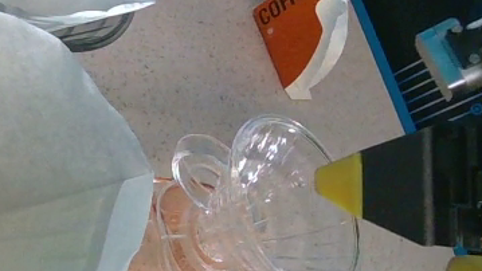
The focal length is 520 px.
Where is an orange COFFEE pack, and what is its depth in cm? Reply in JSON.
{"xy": [300, 24], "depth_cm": 62.1}
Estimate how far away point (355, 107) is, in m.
0.736
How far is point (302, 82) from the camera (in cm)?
63.4
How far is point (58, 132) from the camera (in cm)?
19.1
